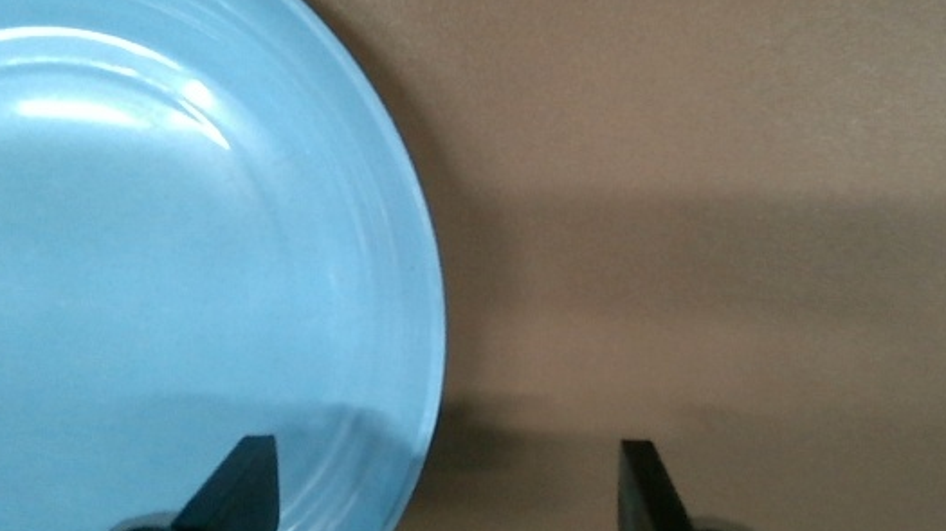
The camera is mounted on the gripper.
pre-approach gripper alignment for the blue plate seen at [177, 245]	68 mm to the left and 50 mm up
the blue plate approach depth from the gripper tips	12 mm
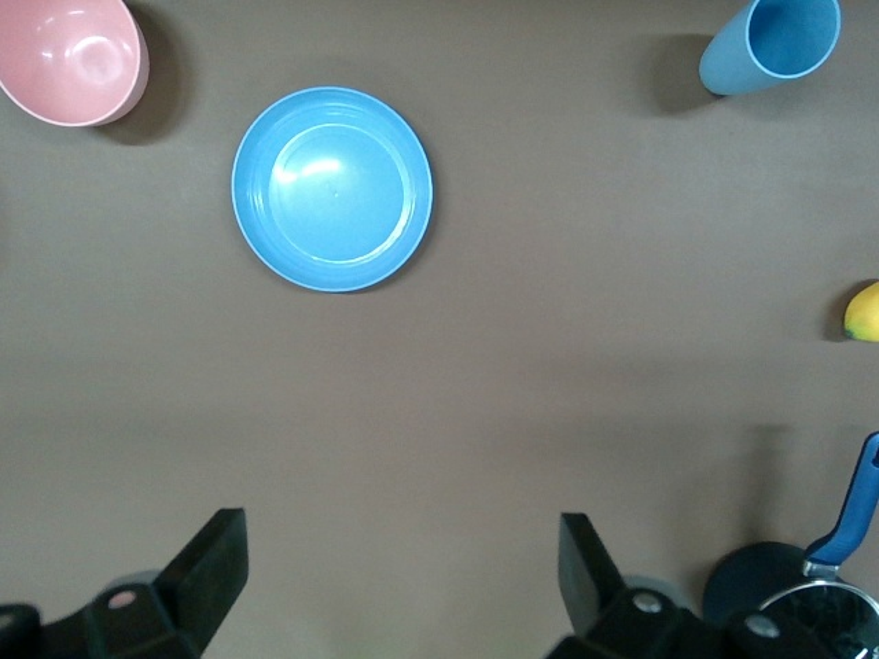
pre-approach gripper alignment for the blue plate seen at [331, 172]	99 mm to the left and 177 mm up
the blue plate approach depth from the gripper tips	400 mm
